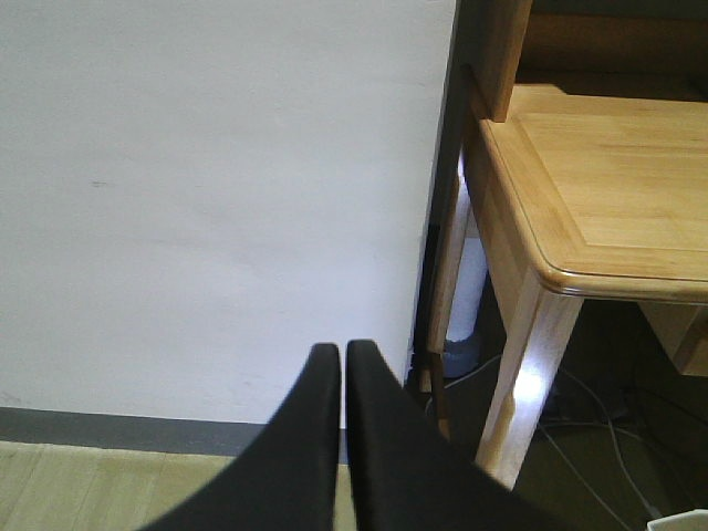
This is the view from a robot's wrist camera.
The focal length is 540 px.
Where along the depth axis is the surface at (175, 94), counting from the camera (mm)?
~681mm.

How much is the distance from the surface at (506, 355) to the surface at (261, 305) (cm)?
~42.8cm.

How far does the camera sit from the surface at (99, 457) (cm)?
~106.8cm.

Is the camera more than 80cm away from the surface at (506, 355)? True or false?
False.

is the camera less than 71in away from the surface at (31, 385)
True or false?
True.

